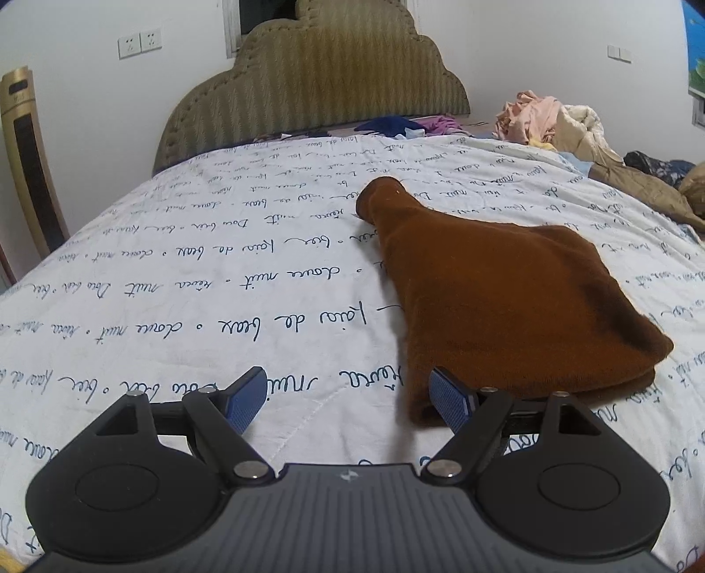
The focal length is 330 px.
The small rust-brown fleece garment seen at (507, 300) — depth?
Answer: 21.0 cm
Which is farther out, the olive scalloped padded headboard seen at (313, 84) or the spot at (118, 155)?
Answer: the olive scalloped padded headboard seen at (313, 84)
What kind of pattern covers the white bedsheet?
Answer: It is covered in lines of dark cursive-style writing.
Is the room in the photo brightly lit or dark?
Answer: The room is brightly lit.
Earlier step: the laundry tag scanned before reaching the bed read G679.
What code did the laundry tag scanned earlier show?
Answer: G679
Please report the distance between the lens and the spot at (243, 265).
Answer: 32.6 cm
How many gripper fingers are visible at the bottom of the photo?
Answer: Two gripper fingers are visible.
